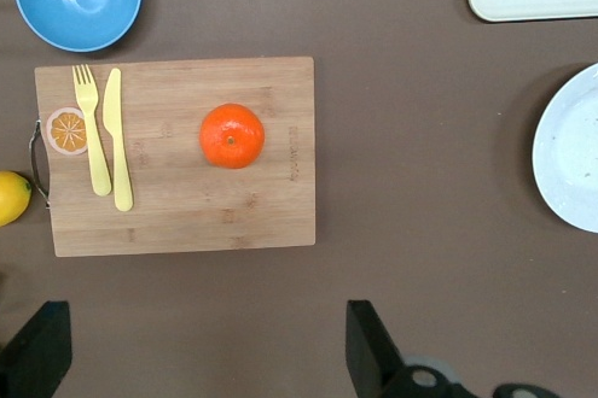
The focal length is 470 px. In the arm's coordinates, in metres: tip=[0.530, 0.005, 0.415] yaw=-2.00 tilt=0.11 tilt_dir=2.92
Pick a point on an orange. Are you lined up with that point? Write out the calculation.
Orange: at (231, 135)
Spot straight below the gripper: (222, 127)
Gap right in the image ≈ 0.009 m
Gap up in the image ≈ -0.008 m
Image right, in the arm's axes = (cos(yaw), sin(yaw)) = (cos(-2.00), sin(-2.00)) = (-0.416, -0.909)
Image up, in the arm's axes = (-sin(yaw), cos(yaw)) = (0.909, -0.416)
Move = gap right * image right + gap up * image up = 0.009 * (-0.416, -0.909) + (-0.008) * (0.909, -0.416) = (-0.011, -0.005) m
New position = tip + move = (0.530, 0.005) + (-0.011, -0.005) = (0.519, 0.000) m
Distance to move = sqrt((-0.011)^2 + (-0.005)^2) = 0.012 m
Lined up (within 0.02 m)? 0.012 < 0.02, so yes
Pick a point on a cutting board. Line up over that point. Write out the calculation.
Cutting board: at (193, 206)
Spot straight below the gripper: (222, 127)
Gap right in the image ≈ -0.039 m
Gap up in the image ≈ -0.108 m
Image right, in the arm's axes = (cos(yaw), sin(yaw)) = (cos(-2.00), sin(-2.00)) = (-0.416, -0.909)
Image up, in the arm's axes = (-sin(yaw), cos(yaw)) = (0.909, -0.416)
Move = gap right * image right + gap up * image up = -0.039 * (-0.416, -0.909) + (-0.108) * (0.909, -0.416) = (-0.082, 0.080) m
New position = tip + move = (0.530, 0.005) + (-0.082, 0.080) = (0.448, 0.085) m
Distance to move = sqrt((-0.082)^2 + 0.080^2) = 0.115 m
Lined up before moving (within 0.02 m)? 0.115 >= 0.02, so no
